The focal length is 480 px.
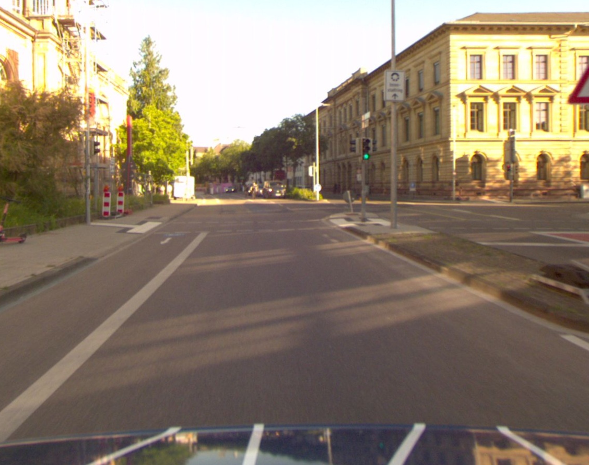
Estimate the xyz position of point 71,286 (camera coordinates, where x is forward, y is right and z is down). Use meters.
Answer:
(8.24, -3.96, 0.95)

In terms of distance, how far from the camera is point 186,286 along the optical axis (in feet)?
26.0

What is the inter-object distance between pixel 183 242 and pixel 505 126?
40191mm

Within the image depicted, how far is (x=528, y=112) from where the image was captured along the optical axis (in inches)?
1785

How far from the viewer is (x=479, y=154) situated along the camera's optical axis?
151ft

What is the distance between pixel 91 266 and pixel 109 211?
1038cm

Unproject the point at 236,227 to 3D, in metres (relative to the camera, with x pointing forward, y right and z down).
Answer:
(18.18, -2.27, -0.24)

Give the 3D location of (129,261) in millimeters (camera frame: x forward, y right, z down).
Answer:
(10682, -3797, 643)

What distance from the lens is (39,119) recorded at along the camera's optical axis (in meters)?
14.8

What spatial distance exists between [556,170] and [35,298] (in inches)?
1907

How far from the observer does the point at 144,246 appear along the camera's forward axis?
13.4 meters

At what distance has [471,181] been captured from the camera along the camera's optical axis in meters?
45.3

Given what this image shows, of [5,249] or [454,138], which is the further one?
[454,138]

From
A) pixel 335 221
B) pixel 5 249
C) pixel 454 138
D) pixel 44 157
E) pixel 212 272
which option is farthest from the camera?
pixel 454 138

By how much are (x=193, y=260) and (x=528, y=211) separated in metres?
21.7

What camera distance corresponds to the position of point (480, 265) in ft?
27.4

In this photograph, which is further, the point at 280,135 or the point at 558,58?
the point at 280,135

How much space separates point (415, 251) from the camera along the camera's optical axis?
32.5 ft

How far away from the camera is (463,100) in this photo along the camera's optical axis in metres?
44.7

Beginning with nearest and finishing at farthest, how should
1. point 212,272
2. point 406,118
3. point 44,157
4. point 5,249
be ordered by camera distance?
point 212,272 → point 5,249 → point 44,157 → point 406,118

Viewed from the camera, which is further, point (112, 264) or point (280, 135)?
point (280, 135)

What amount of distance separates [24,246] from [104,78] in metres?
25.2

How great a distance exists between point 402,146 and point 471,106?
11.2 metres
